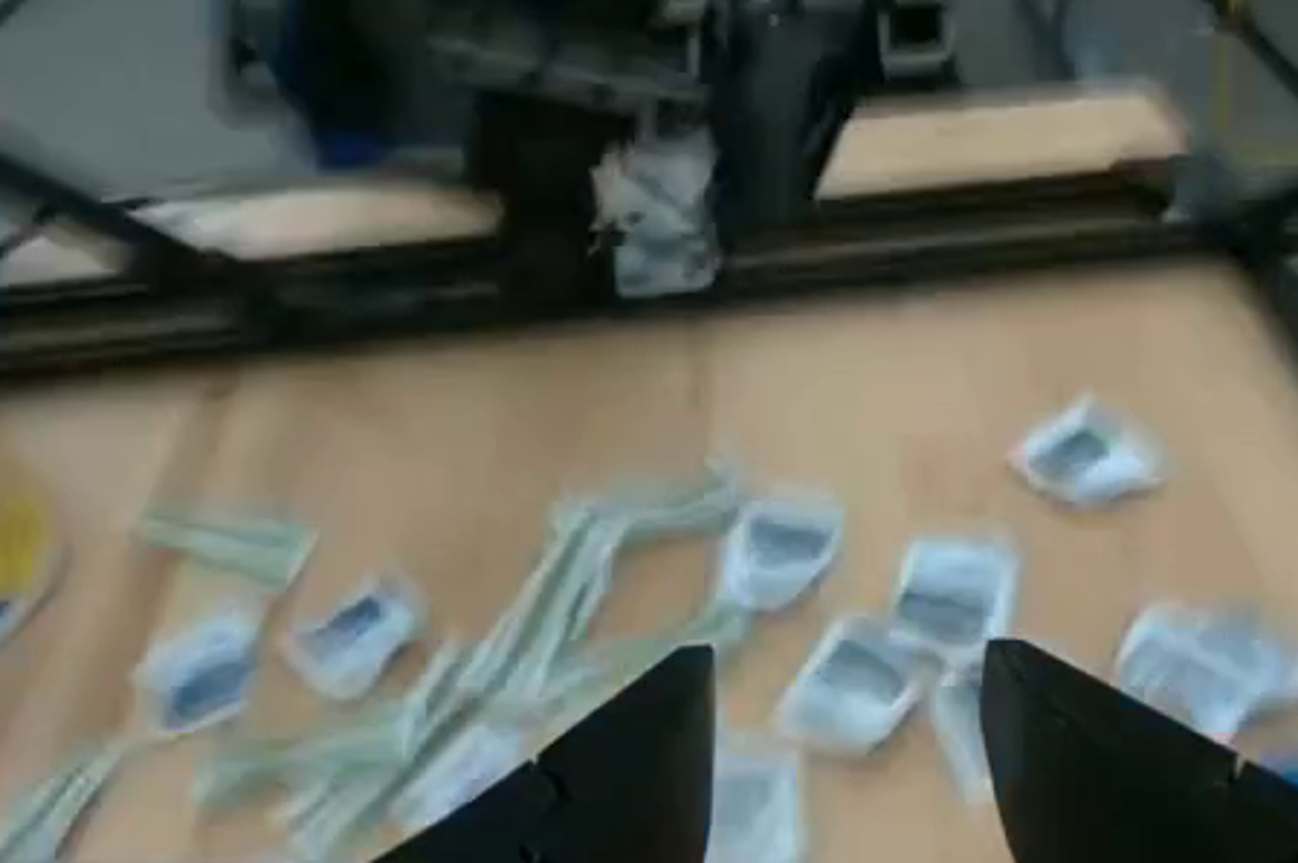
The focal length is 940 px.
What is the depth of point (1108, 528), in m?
0.393
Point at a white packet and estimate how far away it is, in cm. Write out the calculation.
Position in the image: (1087, 459)
Endpoints: (1044, 423), (1129, 494)
Span in the image = √((1129 - 1044)² + (494 - 423)²) = 111 px
Actual span ≈ 4.8 cm
Depth = focal length · actual span / span in the image = 940 · 4.8 / 111 = 40.6 cm
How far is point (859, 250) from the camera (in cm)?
50.0
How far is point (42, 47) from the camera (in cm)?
242.1
